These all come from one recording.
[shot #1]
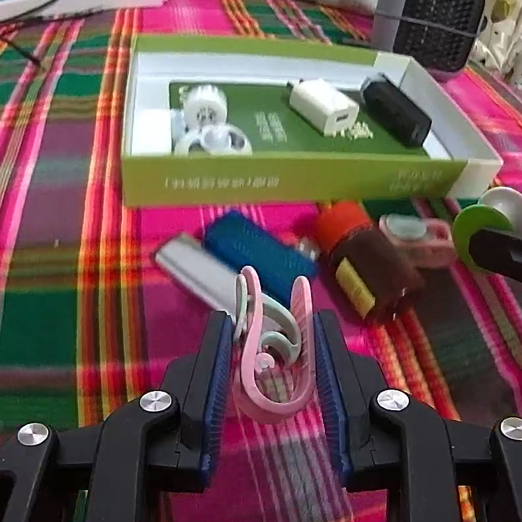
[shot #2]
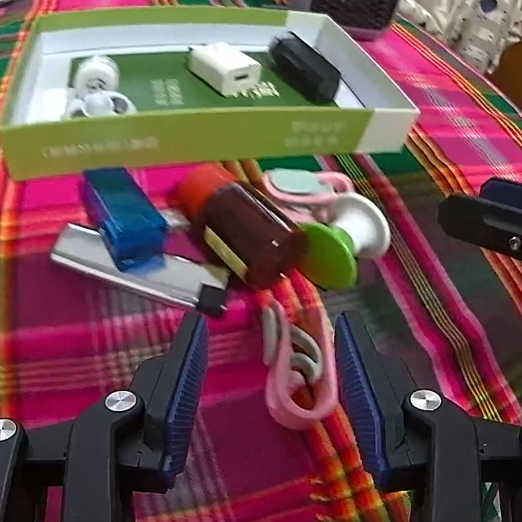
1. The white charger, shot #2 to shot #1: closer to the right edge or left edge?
Right edge.
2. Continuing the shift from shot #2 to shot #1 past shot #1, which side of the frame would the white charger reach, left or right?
Right.
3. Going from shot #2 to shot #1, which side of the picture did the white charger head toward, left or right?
Right.
